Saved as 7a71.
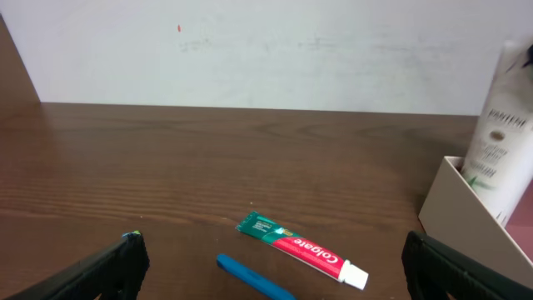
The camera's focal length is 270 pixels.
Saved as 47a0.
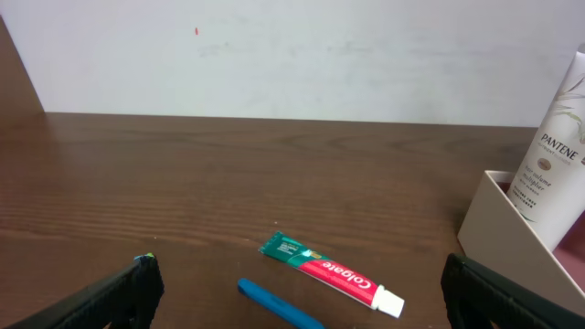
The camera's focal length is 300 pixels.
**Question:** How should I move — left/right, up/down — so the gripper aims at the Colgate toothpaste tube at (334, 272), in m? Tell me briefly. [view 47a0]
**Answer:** The offset is 0.04m to the right and 0.14m down.

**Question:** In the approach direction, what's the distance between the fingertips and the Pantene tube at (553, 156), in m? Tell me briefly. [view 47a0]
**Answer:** Roughly 0.13m.

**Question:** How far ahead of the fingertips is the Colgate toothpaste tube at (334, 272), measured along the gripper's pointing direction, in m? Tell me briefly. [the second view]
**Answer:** That'd be 0.13m.

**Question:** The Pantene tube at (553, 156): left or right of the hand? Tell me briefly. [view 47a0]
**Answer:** For the Pantene tube at (553, 156), it's right.

